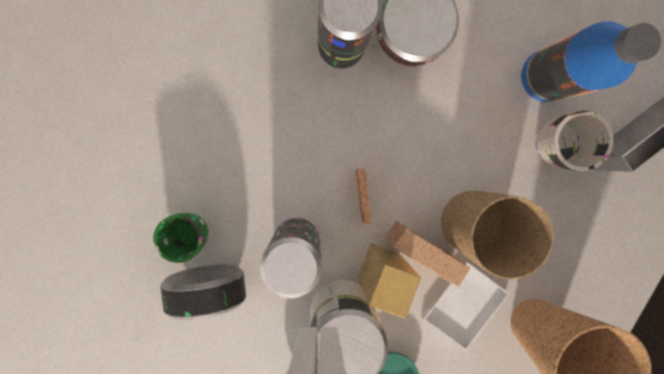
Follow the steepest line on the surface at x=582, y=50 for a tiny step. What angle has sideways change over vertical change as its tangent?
30 degrees

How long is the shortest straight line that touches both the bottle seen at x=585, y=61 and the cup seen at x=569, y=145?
1.6 centimeters

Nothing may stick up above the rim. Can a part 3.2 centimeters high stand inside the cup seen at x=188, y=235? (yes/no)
yes

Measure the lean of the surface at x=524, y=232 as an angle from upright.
1 degree

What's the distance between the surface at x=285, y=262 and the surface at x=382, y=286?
9.7 centimeters

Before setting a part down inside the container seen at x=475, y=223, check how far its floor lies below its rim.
10.6 centimeters

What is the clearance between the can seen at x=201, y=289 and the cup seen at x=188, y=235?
1.7 centimeters

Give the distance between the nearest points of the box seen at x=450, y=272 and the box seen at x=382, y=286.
0.7 centimeters

